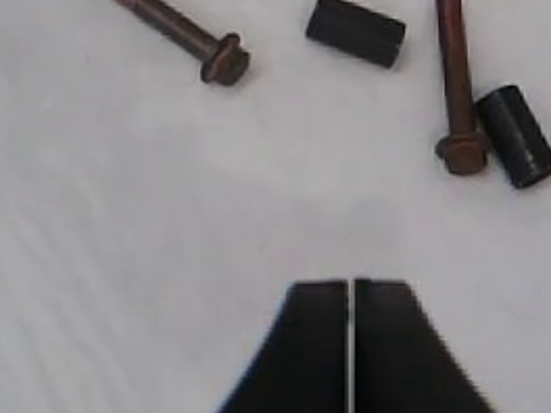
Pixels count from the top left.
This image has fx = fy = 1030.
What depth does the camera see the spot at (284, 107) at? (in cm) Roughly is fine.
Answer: roughly 37 cm
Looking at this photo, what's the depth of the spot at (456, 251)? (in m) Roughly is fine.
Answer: roughly 0.36 m
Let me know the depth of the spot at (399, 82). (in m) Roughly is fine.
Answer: roughly 0.38 m
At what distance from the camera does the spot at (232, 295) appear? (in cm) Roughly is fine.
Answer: roughly 35 cm
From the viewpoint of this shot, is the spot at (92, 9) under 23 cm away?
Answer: no
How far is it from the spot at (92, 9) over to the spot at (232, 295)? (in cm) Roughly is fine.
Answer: roughly 12 cm
